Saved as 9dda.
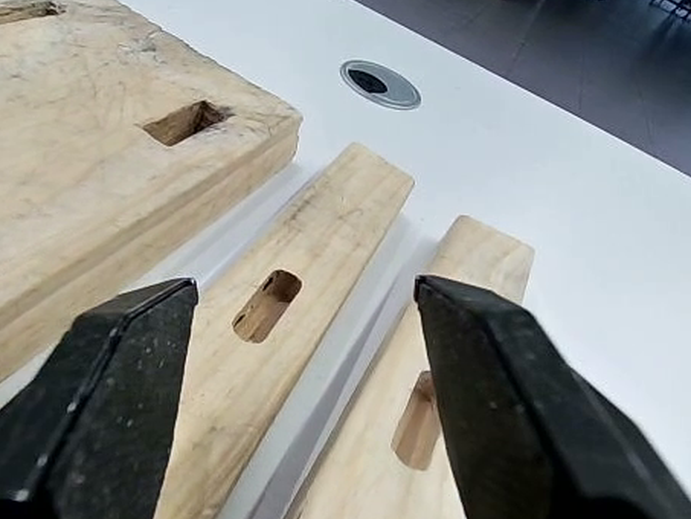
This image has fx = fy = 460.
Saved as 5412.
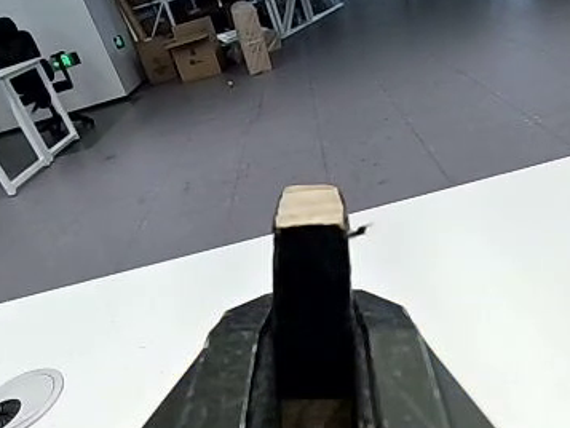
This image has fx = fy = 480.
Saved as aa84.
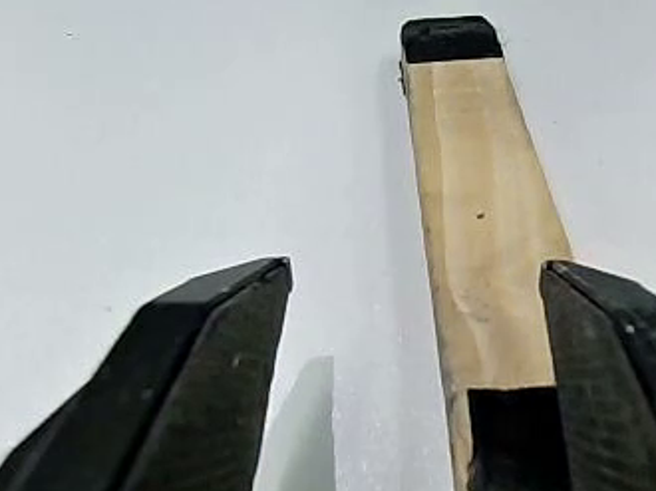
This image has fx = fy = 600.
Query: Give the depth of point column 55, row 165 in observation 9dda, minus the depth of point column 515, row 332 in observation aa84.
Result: 3.0 cm
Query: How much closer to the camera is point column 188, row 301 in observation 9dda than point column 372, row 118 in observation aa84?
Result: 6.7 cm
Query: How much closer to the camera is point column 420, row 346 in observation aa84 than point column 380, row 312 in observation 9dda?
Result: 6.4 cm
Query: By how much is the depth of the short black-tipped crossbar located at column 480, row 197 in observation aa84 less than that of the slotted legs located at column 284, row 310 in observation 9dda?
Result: 2.1 cm
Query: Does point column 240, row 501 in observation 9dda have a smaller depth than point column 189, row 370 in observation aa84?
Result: nope
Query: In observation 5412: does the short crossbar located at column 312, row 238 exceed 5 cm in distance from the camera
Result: yep
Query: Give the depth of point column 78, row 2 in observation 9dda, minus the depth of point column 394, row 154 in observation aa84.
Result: 5.3 cm
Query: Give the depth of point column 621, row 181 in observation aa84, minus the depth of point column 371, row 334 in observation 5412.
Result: 5.8 cm
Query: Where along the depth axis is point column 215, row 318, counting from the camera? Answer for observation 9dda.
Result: 12.5 cm
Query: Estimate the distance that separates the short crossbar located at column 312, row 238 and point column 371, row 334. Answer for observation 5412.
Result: 1.8 cm
